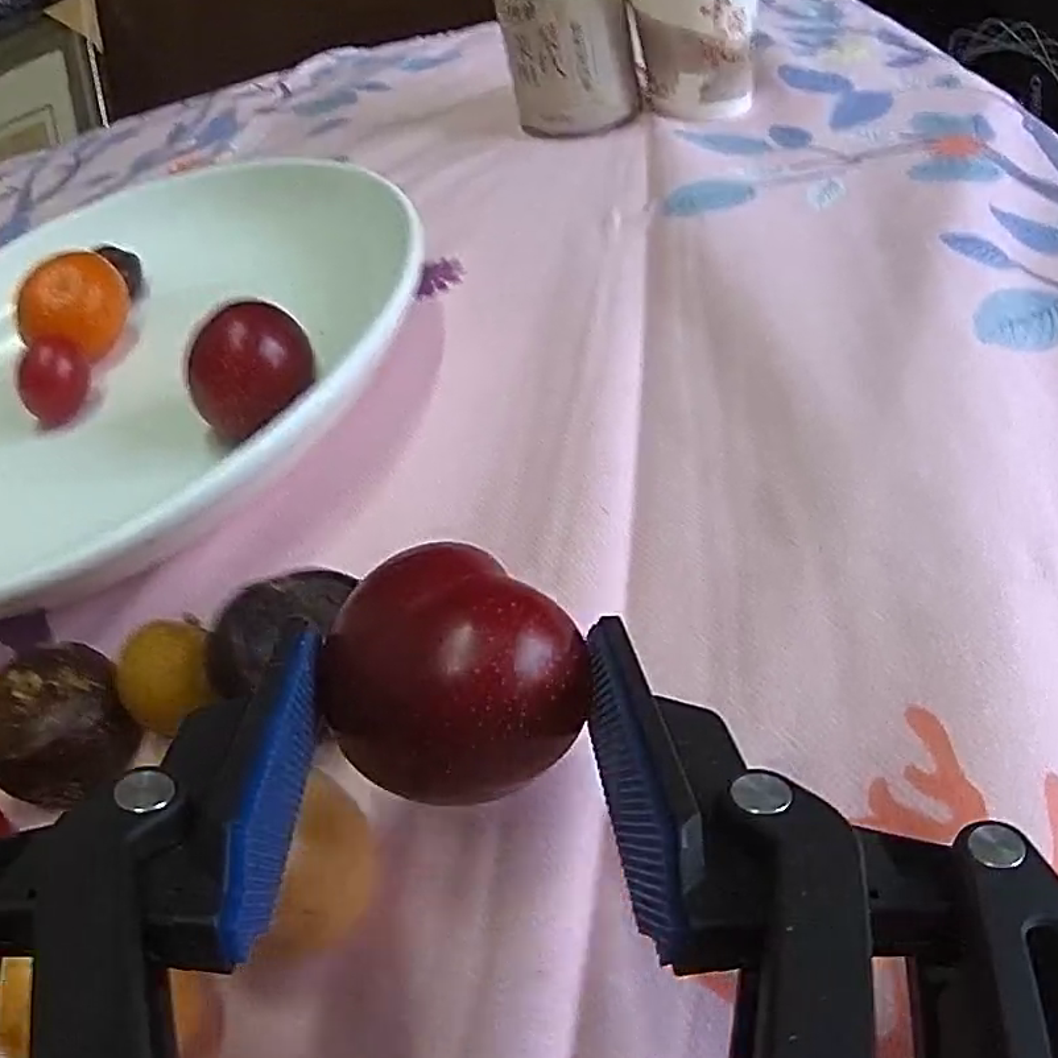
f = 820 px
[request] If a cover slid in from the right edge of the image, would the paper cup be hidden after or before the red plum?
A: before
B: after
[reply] A
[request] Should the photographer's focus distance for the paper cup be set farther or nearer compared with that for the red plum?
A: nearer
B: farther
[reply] B
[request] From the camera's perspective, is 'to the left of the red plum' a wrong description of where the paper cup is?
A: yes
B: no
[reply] A
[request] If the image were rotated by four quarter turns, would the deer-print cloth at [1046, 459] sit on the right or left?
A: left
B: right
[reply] B
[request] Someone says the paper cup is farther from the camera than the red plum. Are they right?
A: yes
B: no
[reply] A
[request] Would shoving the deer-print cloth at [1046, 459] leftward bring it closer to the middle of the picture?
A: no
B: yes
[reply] B
